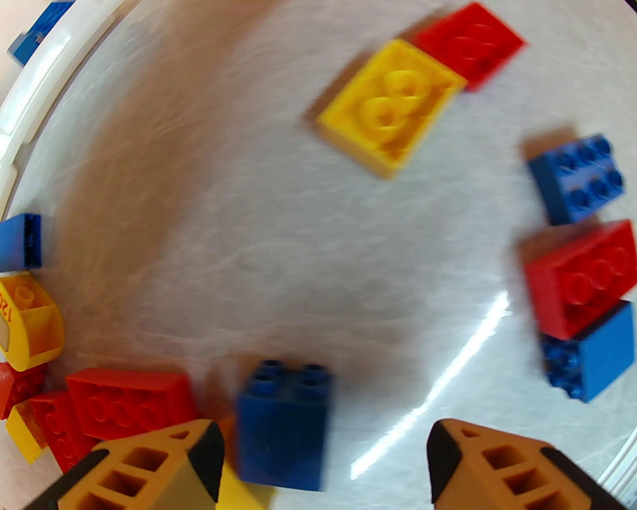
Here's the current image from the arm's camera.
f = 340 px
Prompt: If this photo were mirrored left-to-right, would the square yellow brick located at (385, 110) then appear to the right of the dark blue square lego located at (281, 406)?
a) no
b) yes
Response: a) no

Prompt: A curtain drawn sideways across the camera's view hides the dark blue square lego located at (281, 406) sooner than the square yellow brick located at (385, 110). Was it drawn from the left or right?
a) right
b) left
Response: b) left

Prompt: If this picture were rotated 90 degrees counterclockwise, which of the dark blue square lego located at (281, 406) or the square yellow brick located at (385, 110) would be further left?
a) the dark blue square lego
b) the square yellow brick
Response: b) the square yellow brick

